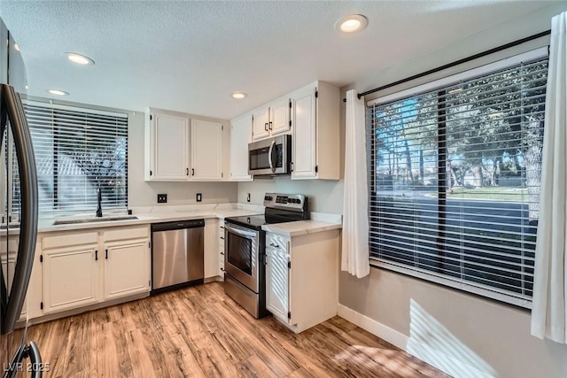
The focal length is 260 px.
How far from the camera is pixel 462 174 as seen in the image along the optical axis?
175 cm

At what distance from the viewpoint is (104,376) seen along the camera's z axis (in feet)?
5.77

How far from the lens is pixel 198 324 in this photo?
241 centimetres

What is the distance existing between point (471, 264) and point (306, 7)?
1877 mm

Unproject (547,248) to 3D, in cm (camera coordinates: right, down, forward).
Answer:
(135, 30, 132)

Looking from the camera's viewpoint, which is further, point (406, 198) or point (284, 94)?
point (284, 94)

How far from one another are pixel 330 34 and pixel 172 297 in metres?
3.04

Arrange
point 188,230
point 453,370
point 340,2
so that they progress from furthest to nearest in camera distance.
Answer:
point 188,230 → point 453,370 → point 340,2

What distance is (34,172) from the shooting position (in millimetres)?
799

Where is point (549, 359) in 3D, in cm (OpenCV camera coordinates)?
(145, 93, 141)

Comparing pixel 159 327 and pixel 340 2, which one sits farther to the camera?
pixel 159 327

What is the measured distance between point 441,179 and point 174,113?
3126 mm

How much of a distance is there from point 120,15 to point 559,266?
8.79ft

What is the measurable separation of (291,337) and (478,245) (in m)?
1.60

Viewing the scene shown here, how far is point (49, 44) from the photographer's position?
1.75 m

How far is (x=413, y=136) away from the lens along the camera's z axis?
2037 millimetres

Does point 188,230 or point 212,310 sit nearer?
point 212,310

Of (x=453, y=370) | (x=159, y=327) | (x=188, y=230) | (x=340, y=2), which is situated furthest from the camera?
(x=188, y=230)

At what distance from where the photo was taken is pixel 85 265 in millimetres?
2578

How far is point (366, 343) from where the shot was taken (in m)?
2.13

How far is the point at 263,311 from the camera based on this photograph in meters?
2.53

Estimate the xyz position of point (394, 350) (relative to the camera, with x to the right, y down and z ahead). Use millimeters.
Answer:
(882, 1279, 2051)

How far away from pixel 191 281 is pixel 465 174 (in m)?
3.10
